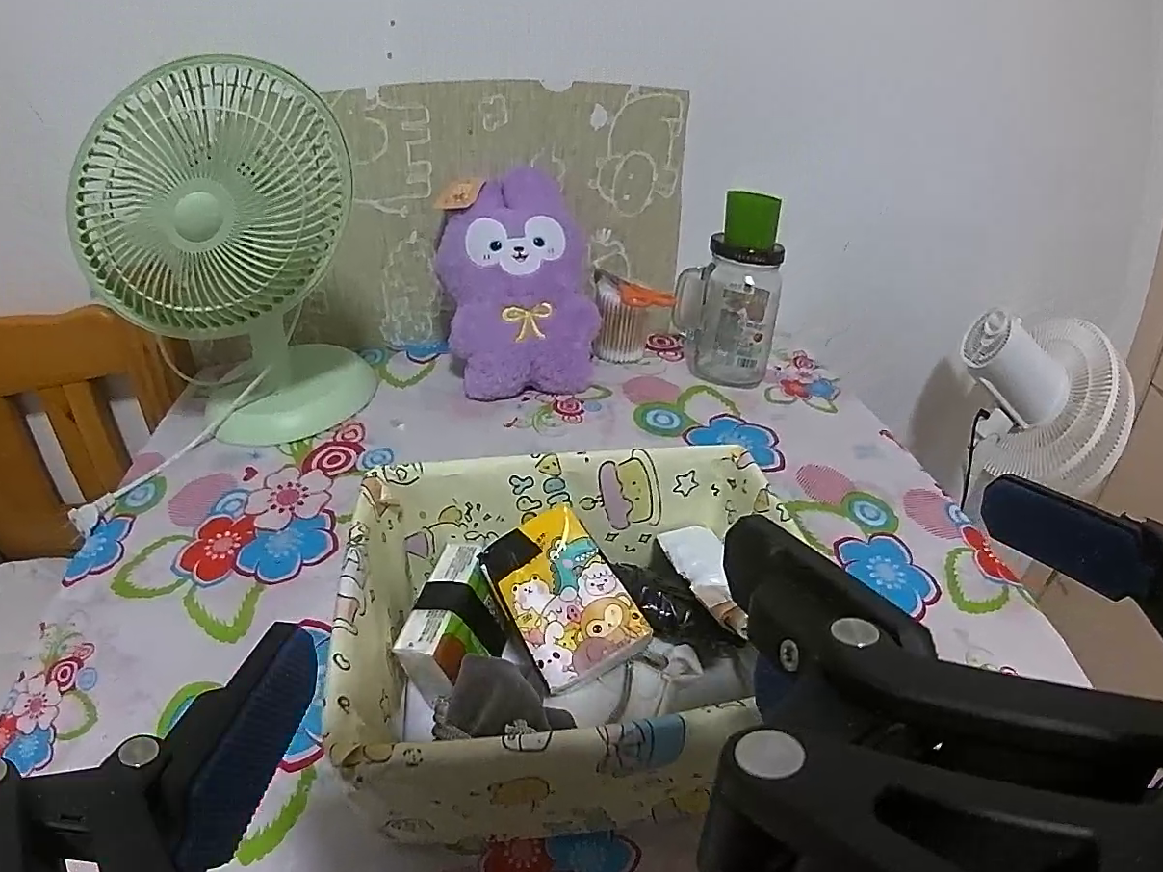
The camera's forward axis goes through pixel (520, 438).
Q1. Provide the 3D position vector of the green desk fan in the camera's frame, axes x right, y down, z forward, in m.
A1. (-0.207, -0.185, 0.312)

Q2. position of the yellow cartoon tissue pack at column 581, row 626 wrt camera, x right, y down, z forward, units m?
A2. (0.021, 0.066, 0.241)

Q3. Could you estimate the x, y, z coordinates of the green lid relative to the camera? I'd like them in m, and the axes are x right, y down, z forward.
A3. (0.196, -0.222, 0.469)

